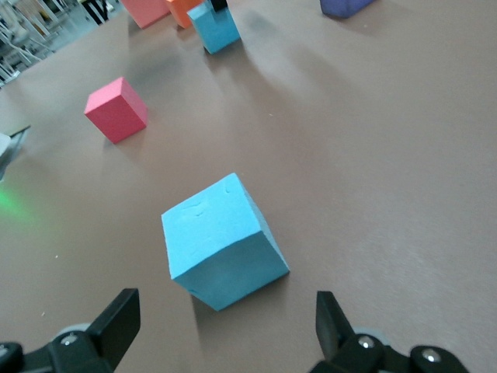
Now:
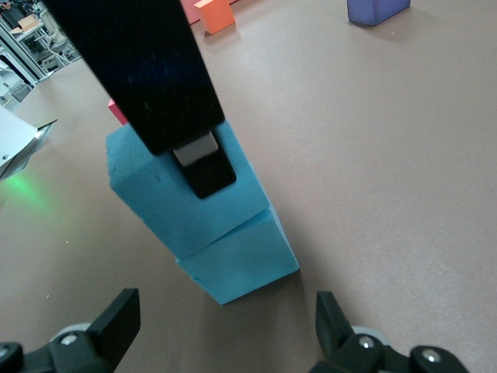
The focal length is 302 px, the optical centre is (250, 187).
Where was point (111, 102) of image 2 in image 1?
[88, 108]
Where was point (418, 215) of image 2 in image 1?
[397, 212]
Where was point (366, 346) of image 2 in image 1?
on the gripper
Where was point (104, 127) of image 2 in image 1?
[82, 133]
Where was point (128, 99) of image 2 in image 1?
moved
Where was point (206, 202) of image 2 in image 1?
moved
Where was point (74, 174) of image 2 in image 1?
[55, 184]
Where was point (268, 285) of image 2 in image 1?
[261, 289]
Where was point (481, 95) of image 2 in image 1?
[450, 90]
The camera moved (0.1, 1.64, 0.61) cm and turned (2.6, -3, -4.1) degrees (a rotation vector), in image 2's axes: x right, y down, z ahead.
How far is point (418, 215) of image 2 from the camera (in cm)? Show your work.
In image 1: (397, 212)
Lens distortion: small
With the camera's turn undone = (397, 212) rotated by (-2.6, 3, 4.1) degrees = (415, 238)
Parallax in y = 238 - 215 = 23 px
Pixels from centre = 238 - 187 = 51 px
Depth = (focal length * move down - pixels from centre * move ahead) / parallax = (302 * 1.64 - 51 * 0.61) / 23 = (495.28 - 31.11) / 23 = 464.17 / 23 = 20.2 cm
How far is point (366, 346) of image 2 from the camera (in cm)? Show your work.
In image 1: it moves with the camera, so can't triangulate
Estimated depth ≈ 10.0 cm
